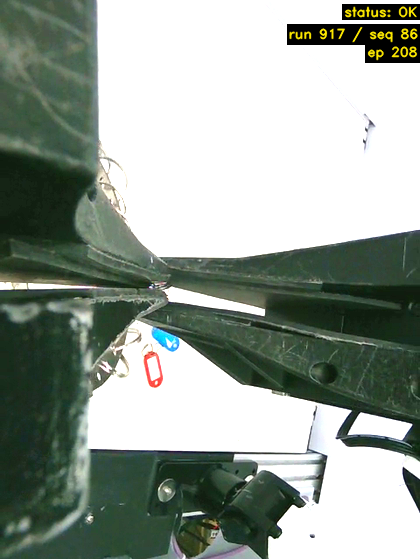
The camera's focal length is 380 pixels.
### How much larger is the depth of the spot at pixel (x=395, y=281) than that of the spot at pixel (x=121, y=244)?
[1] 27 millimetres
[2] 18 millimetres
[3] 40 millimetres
3

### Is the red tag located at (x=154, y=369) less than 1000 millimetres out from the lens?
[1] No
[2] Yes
2

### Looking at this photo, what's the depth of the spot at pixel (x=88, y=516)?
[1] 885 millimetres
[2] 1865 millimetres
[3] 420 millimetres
3

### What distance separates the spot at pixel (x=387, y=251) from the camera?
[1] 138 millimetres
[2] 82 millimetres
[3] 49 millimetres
1

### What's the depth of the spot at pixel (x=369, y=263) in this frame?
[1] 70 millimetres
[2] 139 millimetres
2

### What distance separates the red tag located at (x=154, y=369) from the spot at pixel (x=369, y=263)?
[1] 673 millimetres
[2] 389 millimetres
2

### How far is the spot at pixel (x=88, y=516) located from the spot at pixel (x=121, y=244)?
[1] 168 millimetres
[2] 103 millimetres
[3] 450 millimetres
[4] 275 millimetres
3

